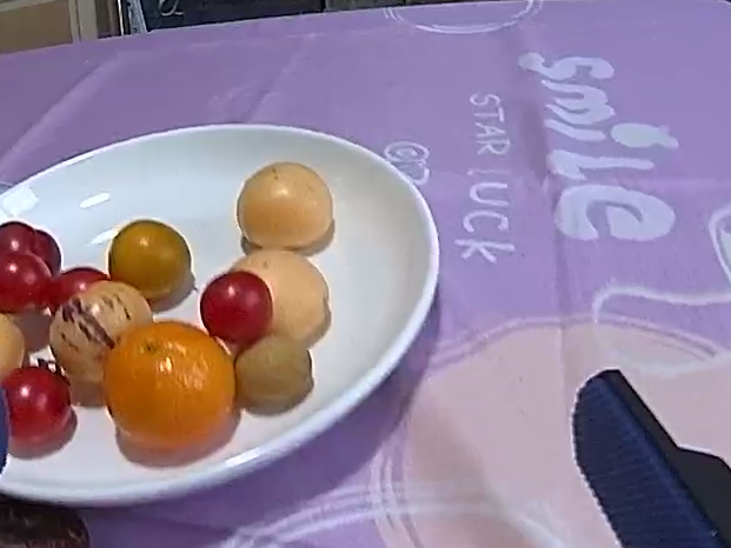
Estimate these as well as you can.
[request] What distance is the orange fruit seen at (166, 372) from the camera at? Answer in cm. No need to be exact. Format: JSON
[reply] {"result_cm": 24}
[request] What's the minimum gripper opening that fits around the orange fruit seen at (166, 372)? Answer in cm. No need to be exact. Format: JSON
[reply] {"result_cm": 5}
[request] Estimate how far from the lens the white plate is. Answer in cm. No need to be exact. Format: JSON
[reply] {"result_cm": 41}
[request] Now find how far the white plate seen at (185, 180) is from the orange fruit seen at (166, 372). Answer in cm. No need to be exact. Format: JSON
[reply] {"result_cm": 19}
